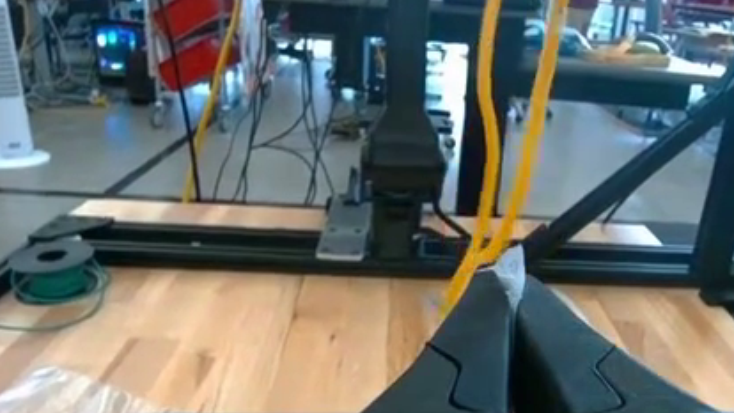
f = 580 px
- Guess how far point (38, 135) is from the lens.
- Roughly 3.754 meters.
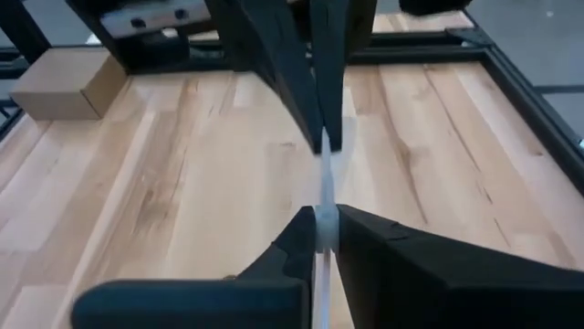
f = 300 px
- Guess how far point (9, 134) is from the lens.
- Roughly 0.409 meters.
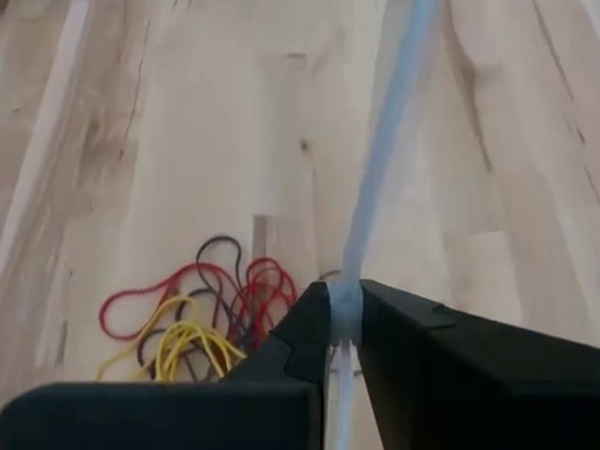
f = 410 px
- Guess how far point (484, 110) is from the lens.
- Roughly 0.326 meters.
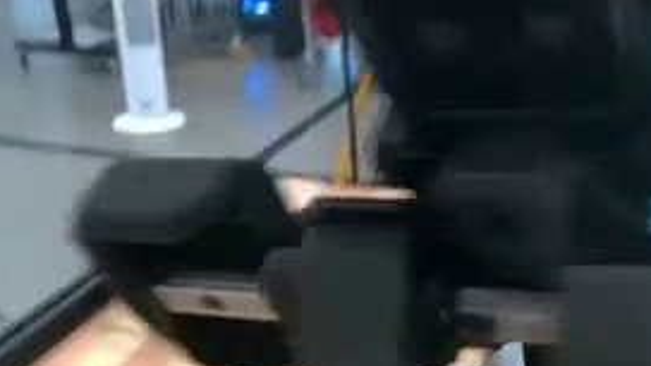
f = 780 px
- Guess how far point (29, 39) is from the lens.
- Roughly 5.050 meters.
